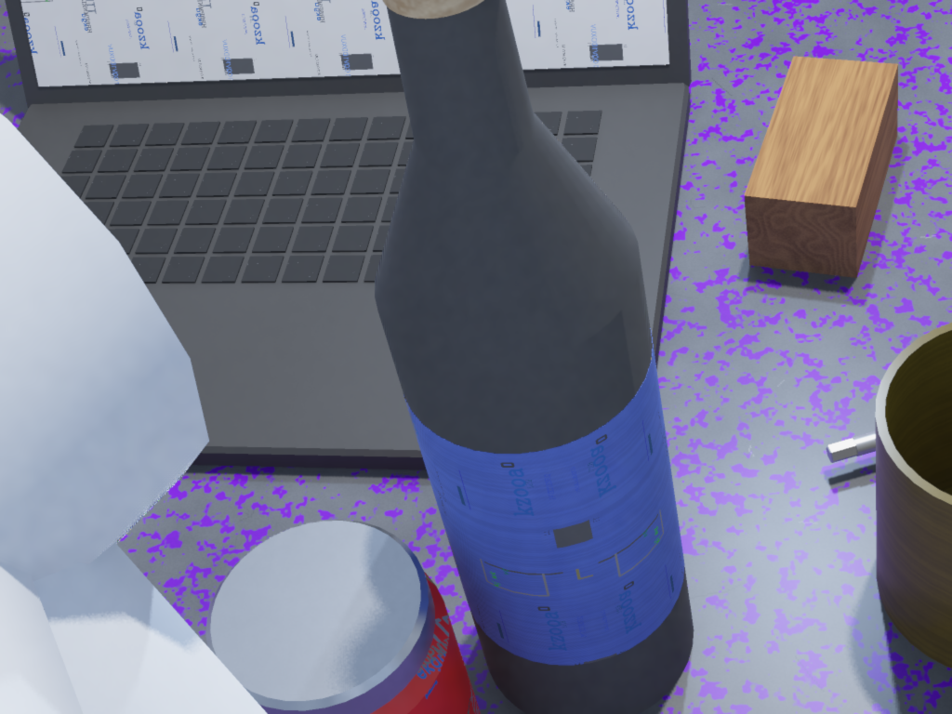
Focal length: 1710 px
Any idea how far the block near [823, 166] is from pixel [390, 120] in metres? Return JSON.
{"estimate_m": 0.220}
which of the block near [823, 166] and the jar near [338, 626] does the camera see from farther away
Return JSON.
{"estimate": "block"}
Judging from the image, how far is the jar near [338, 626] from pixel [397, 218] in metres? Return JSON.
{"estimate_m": 0.132}
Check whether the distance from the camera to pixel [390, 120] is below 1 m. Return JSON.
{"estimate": true}
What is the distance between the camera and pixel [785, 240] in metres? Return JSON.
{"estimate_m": 0.711}
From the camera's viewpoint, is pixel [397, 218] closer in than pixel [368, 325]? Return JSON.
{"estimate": true}
